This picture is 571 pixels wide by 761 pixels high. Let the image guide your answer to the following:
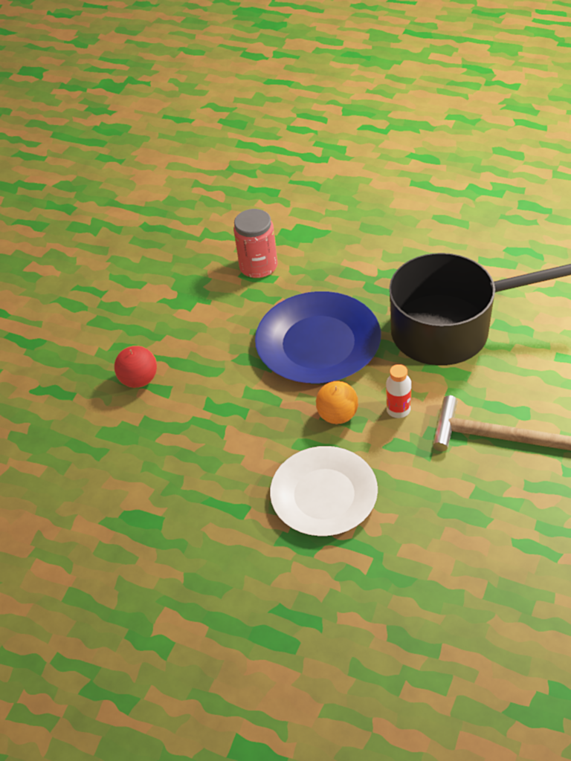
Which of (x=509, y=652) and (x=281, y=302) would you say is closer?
(x=509, y=652)

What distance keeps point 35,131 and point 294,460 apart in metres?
1.287

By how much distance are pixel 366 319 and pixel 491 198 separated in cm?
47.8

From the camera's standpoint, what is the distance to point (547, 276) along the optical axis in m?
1.841

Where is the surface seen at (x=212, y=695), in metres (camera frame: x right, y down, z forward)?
(-0.112, 0.482, 1.492)

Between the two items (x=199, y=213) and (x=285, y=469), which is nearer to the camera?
(x=285, y=469)

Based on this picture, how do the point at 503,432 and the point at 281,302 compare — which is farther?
the point at 281,302

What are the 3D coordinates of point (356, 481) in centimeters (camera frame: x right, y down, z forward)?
(12.5, 17.9, 171.7)

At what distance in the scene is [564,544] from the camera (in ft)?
5.285

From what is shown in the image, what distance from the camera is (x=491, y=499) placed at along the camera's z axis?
168.0 cm

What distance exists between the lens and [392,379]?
1.749 metres

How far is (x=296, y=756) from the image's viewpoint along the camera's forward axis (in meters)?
1.421

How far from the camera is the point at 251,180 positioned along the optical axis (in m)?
2.312

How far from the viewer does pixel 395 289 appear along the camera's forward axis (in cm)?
192.9

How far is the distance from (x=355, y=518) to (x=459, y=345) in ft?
1.353

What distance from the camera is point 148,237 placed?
7.242 feet

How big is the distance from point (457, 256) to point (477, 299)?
0.100 meters
